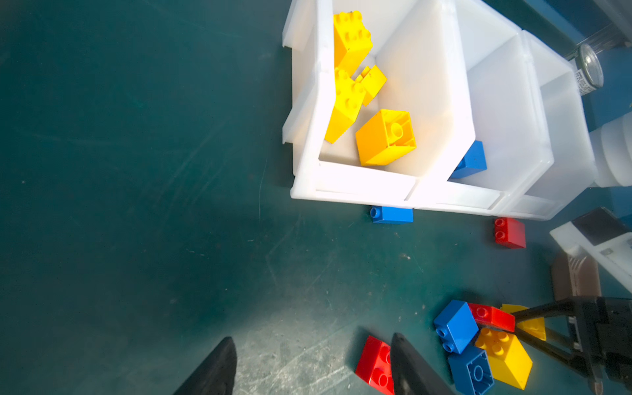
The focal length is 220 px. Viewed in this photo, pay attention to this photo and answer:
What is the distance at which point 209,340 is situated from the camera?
0.483ft

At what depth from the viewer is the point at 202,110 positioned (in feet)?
0.554

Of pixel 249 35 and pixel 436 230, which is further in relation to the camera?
pixel 436 230

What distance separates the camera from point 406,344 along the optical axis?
0.083 m

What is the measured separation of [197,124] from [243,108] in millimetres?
39

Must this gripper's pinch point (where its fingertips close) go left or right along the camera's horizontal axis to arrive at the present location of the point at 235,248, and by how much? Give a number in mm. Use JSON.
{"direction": "left", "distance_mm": 56}

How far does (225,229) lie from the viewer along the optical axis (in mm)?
162

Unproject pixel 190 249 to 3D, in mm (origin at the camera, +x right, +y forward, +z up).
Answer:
(-84, 151, -24)

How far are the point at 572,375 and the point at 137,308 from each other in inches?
20.91

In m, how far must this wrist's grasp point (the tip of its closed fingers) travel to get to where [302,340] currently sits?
0.088

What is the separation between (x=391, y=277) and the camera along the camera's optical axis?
0.700 ft

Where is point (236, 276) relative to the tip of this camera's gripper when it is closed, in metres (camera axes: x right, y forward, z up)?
(-0.054, 0.066, 0.007)

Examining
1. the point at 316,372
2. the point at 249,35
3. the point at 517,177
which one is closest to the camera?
the point at 316,372

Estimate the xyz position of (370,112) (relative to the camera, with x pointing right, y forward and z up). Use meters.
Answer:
(0.060, 0.234, 0.098)

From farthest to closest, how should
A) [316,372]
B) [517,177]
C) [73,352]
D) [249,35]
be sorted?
[517,177], [249,35], [316,372], [73,352]

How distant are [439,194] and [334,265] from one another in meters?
0.111

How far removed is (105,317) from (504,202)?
34.7cm

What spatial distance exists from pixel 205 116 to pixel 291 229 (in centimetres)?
10.5

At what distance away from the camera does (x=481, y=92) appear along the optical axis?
26.0 centimetres

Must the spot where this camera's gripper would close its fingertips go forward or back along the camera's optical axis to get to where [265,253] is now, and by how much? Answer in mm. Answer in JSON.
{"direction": "forward", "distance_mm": 76}

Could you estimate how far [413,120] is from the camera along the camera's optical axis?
19.6 cm

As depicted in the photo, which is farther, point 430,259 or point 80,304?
point 430,259

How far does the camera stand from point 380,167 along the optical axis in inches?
8.90

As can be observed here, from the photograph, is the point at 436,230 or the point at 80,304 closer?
the point at 80,304

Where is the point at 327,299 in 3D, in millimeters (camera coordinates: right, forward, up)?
(12, 184, -68)

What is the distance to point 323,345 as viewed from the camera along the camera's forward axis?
0.177 m

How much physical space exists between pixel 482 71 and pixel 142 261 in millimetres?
377
